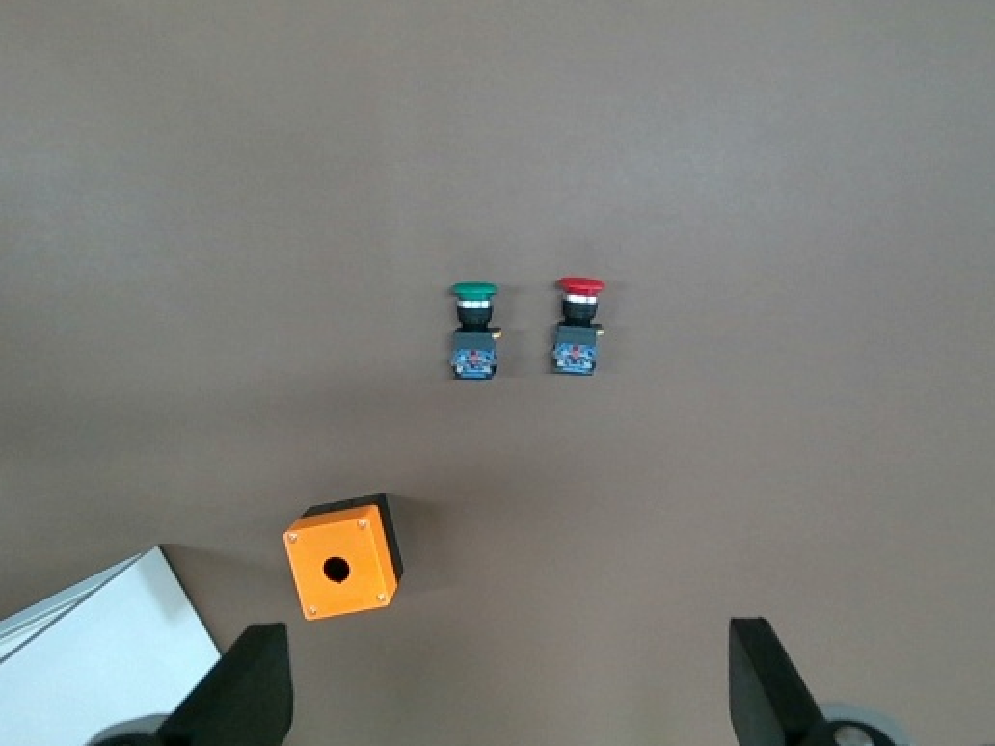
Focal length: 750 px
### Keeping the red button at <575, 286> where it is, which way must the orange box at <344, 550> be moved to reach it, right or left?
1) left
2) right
2) right

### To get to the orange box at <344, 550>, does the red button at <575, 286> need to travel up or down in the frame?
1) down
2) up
1) down

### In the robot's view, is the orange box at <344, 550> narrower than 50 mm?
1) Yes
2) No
2) No

